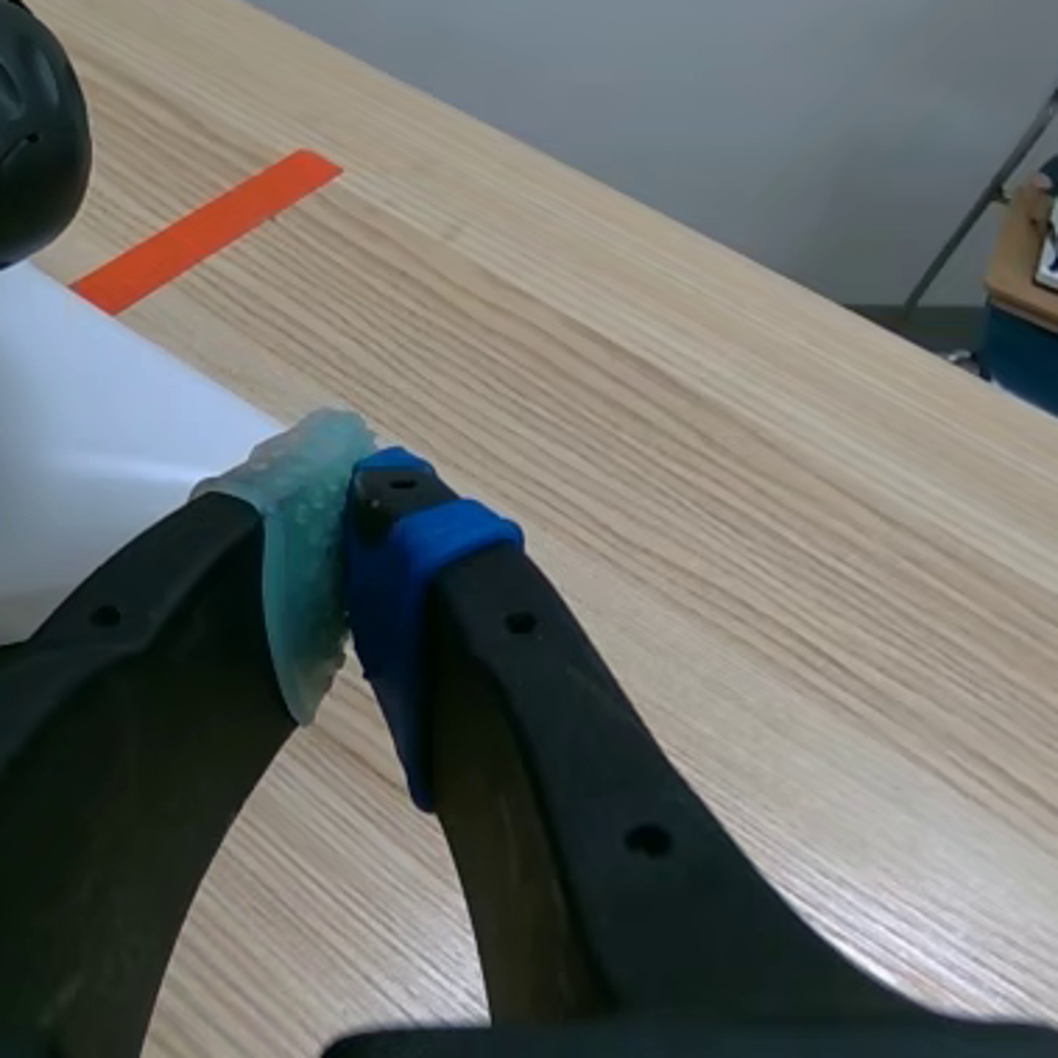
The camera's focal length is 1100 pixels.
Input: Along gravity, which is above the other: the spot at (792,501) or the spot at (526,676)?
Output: The spot at (526,676) is higher.
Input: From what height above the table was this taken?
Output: The camera is at 22.9 centimetres.
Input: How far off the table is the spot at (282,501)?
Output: Its height is 14.1 centimetres.
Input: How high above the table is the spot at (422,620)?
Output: Its height is 14.3 centimetres.
